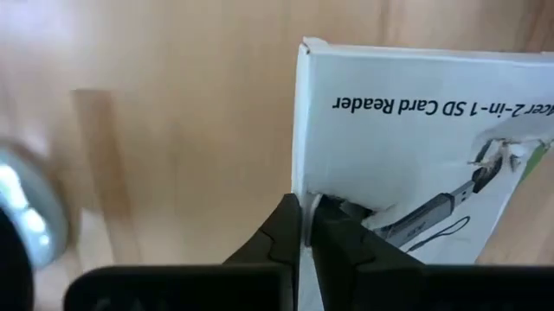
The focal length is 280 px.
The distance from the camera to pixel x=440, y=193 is 110 millimeters.
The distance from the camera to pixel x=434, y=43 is 149 millimeters.
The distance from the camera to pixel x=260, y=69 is 166 millimeters.
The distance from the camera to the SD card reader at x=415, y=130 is 97 millimeters.
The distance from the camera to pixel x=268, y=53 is 163 millimeters.
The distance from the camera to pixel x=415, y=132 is 97 millimeters.
